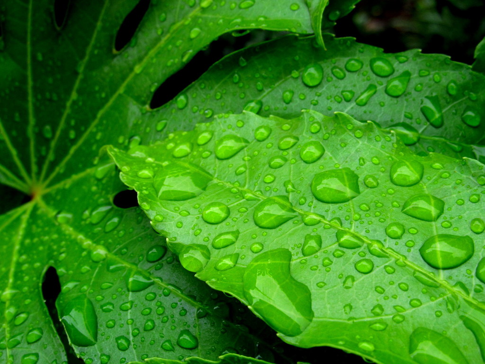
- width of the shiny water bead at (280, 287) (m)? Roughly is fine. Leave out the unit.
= 0.01
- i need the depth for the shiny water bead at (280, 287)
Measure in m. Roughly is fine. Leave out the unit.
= 0.12
